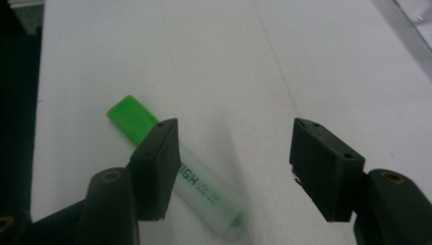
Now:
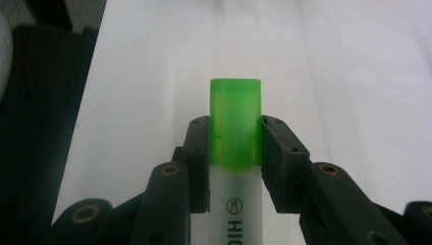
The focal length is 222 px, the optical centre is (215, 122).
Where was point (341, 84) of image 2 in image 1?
[288, 19]
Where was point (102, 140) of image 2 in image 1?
[68, 108]
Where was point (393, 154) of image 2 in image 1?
[344, 71]
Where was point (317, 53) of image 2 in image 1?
out of view
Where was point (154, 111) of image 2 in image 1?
[114, 74]
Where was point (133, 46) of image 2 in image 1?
[83, 19]
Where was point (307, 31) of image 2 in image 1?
out of view
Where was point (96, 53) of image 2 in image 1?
[46, 31]
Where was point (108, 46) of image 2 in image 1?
[57, 23]
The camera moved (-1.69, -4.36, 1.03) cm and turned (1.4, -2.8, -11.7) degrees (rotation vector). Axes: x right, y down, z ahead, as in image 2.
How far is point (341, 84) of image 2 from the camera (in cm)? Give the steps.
Same point in image 1: (288, 19)
Lens distortion: small
Corrected for the turn = (288, 19) rotated by (-1.4, 2.8, 11.7) degrees = (319, 42)
Shift in y = 42 - 84 = -42 px
Pixels from centre = 42 - 122 = -80 px
Depth = (focal length · move down - pixels from centre · move ahead) / shift = (222 · (-4.36) - (-80) · 1.03) / (-42) = (-967.92 - (-82.4)) / (-42) = -885.52 / (-42) = 21.1 cm
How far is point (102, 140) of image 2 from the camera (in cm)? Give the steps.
Same point in image 1: (68, 108)
Lens distortion: small
Corrected for the turn = (68, 108) rotated by (-1.4, 2.8, 11.7) degrees = (89, 86)
Shift in y = 86 - 140 = -54 px
Pixels from centre = 86 - 122 = -36 px
Depth = (focal length · move down - pixels from centre · move ahead) / shift = (222 · (-4.36) - (-36) · 1.03) / (-54) = (-967.92 - (-37.08)) / (-54) = -930.84 / (-54) = 17.2 cm
